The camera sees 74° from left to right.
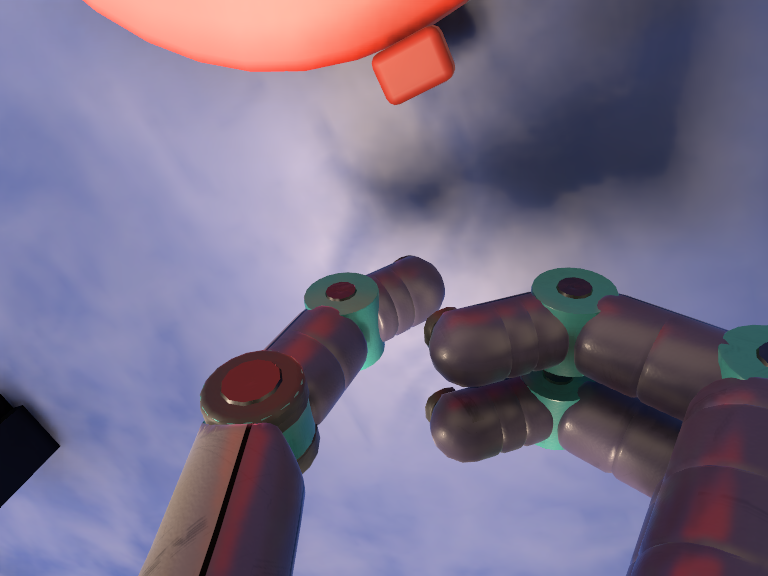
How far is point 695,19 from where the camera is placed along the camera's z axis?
107mm

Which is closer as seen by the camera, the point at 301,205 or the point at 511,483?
the point at 301,205

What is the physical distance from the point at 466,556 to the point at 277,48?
0.195m

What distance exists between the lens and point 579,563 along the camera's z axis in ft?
0.638

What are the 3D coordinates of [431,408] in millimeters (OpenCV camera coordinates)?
(9, 23, 96)

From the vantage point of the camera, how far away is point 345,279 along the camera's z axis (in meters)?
0.107

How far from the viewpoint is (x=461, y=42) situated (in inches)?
4.59

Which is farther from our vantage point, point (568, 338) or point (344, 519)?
point (344, 519)

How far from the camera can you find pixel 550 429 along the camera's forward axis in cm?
9.2

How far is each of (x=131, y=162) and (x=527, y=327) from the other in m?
0.125

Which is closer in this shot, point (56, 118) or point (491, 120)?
point (491, 120)

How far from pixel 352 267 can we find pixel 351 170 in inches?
1.15

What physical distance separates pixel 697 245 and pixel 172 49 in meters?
0.135

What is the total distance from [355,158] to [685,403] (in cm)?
9.5

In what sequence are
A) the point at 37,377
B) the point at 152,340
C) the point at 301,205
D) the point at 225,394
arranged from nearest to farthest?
the point at 225,394
the point at 301,205
the point at 152,340
the point at 37,377

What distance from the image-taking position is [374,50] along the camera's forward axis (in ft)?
0.345

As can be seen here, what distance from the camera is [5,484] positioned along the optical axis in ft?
0.641

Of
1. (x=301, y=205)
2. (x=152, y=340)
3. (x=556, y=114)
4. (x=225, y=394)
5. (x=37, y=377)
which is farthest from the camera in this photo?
(x=37, y=377)

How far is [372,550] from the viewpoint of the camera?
21.4 cm

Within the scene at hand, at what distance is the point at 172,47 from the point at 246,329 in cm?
8.8

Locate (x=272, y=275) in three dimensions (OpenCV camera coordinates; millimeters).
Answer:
(-35, -4, 157)

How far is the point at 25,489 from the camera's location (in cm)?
24.0

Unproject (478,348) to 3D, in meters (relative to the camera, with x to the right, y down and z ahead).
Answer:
(0.014, 0.009, 0.077)
